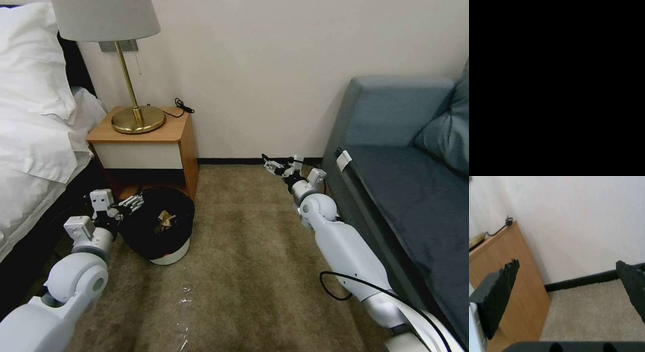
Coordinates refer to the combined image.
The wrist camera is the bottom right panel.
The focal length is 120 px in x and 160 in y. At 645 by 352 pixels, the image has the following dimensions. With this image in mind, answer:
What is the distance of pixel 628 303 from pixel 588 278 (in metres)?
0.23

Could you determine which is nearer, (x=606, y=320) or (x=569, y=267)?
(x=606, y=320)

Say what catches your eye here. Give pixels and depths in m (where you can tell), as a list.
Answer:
- black cord (509,221)
- wooden nightstand (524,286): 0.607 m
- dark baseboard (592,277): 0.712 m
- white wall (587,220): 0.572 m

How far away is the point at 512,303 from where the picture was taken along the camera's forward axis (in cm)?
52.5

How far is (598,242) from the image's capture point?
608 millimetres

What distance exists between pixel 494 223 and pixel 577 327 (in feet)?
2.11

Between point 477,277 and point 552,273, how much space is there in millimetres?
441

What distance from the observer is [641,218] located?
510 mm

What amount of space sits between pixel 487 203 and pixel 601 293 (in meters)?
0.75

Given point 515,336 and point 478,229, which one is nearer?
point 515,336

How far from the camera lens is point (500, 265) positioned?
0.50m

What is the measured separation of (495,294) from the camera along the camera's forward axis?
85 millimetres

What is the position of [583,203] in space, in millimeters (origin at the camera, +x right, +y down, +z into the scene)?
(122, -207, 544)

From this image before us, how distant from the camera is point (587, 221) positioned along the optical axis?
1.888 feet

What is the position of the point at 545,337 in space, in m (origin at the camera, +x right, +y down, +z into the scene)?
(-0.061, 0.293, 0.630)

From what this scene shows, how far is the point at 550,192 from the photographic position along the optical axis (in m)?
0.56

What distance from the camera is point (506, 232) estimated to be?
55.0cm
